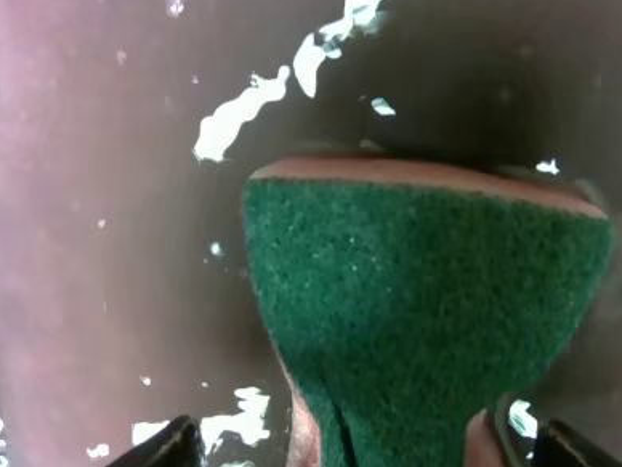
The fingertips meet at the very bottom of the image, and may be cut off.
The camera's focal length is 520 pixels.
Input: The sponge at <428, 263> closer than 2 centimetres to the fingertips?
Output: No
